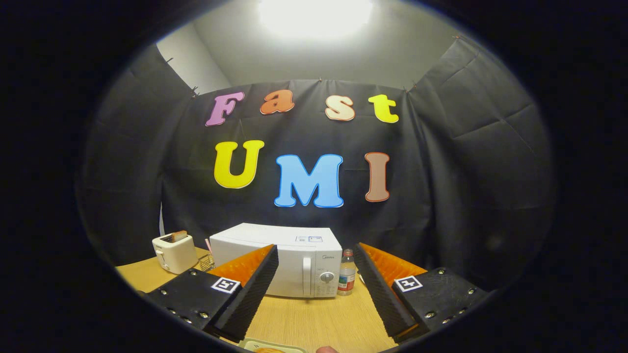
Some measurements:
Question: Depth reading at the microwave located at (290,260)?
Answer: 36.9 cm

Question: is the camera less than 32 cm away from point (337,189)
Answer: no

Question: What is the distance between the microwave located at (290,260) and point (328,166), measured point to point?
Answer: 56.6 cm

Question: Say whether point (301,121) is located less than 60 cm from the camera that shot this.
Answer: no

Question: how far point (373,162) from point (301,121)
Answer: 48.2 cm

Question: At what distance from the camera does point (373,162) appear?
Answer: 81.7 cm

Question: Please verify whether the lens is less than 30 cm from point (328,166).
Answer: no

